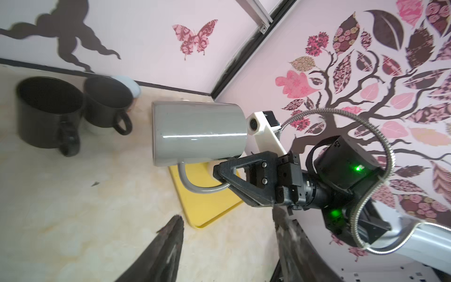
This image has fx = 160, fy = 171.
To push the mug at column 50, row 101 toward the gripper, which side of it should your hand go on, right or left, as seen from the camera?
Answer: Left
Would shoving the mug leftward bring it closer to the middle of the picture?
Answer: No
